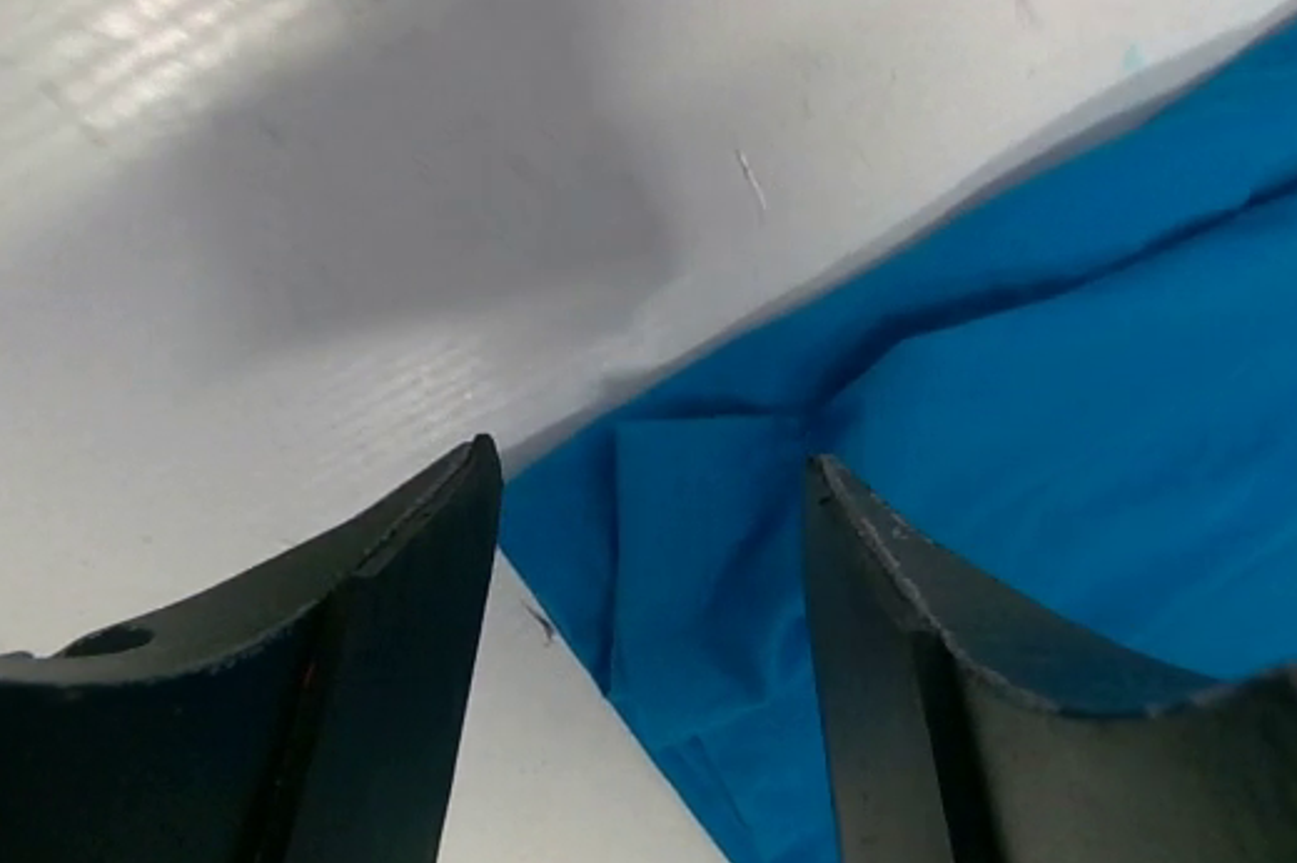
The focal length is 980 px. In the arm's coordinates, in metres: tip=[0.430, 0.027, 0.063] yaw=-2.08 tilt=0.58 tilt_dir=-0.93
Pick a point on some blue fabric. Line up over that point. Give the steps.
Blue fabric: at (1176, 380)
Going straight down, the gripper lands at: (593, 357)
Error right in the image ≈ 0.132 m
Error up in the image ≈ -0.013 m
Image right, in the arm's axes = (cos(yaw), sin(yaw)) = (cos(-2.08), sin(-2.08)) = (-0.487, -0.873)
Image up, in the arm's axes = (-sin(yaw), cos(yaw)) = (0.873, -0.487)
Move = error right × image right + error up × image up = 0.132 × (-0.487, -0.873) + (-0.013) × (0.873, -0.487) = (-0.076, -0.109) m
New position = tip + move = (0.430, 0.027) + (-0.076, -0.109) = (0.354, -0.082) m
Length of the move = √((-0.076)² + (-0.109)²) = 0.133 m
Lined up to begin with (within 0.02 m)? 0.133 ≥ 0.02, so no
